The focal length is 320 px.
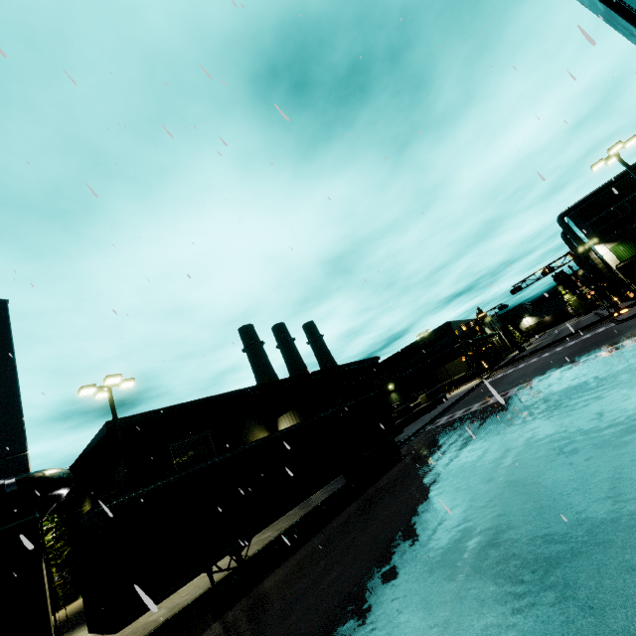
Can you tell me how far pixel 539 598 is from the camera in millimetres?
4230

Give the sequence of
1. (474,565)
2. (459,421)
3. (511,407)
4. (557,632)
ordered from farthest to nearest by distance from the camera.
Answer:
1. (459,421)
2. (511,407)
3. (474,565)
4. (557,632)

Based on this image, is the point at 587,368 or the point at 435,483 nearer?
the point at 435,483

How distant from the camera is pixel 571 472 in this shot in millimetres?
7090

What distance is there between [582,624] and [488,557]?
7.01 feet

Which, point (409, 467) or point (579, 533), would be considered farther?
point (409, 467)

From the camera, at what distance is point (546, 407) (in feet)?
44.6

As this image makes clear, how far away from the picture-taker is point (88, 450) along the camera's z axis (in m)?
26.6

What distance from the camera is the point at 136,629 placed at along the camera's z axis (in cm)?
1059

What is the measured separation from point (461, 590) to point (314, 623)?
3.12 meters

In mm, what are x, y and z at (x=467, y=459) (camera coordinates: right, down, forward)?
(5603, 5305, 11914)

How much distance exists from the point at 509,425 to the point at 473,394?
22039 millimetres

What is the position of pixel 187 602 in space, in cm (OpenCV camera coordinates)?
(-437, 951, 1062)

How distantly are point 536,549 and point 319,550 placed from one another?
23.6 feet

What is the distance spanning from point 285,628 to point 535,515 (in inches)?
220

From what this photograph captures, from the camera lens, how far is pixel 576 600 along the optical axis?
12.9 ft

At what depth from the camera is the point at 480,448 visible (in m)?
12.5

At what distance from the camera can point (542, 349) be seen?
42.7 m

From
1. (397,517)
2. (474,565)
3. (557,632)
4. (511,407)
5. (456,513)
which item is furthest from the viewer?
(511,407)

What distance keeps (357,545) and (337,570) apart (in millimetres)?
1191

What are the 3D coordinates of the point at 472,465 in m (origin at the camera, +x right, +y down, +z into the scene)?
(5.32, 5.08, 10.95)

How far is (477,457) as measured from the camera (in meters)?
11.5

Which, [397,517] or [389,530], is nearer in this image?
[389,530]
